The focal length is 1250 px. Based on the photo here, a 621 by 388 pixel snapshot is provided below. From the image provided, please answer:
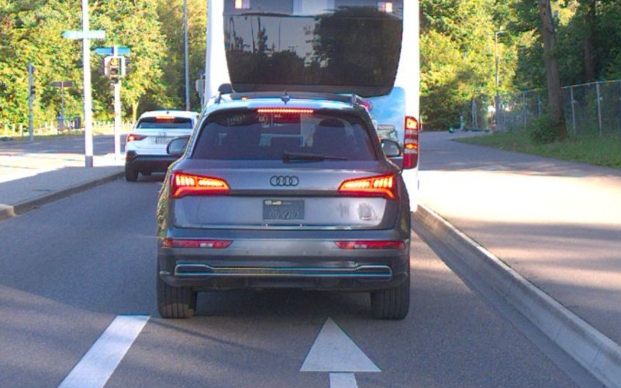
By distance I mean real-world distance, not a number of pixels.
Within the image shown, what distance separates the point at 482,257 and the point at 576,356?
466cm

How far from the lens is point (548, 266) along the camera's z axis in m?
10.9

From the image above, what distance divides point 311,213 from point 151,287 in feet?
8.52

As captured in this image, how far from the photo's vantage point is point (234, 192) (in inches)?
342

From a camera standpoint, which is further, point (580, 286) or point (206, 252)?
point (580, 286)

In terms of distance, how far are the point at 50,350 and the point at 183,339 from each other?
0.93 metres

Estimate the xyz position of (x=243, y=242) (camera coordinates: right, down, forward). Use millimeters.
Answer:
(-456, 316, 8628)

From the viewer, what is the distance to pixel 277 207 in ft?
28.6

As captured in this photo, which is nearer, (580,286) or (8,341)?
(8,341)

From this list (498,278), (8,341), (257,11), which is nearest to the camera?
(8,341)

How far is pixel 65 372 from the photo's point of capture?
7.51 meters

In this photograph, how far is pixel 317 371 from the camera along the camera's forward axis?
7806 millimetres

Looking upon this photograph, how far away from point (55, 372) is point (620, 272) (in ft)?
16.5

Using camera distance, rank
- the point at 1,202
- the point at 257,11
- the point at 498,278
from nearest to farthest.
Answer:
the point at 498,278 → the point at 257,11 → the point at 1,202

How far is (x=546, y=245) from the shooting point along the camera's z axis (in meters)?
12.4

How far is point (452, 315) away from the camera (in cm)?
960

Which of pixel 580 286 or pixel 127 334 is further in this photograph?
pixel 580 286

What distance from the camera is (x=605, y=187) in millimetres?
20366

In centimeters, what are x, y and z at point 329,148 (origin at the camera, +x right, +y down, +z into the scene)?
(14, -31, 880)

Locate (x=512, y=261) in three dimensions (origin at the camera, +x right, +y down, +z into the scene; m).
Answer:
(1.83, 0.58, 11.38)

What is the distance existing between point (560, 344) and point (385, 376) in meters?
1.69

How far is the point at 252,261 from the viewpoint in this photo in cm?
863

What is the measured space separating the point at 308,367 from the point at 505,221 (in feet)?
25.8
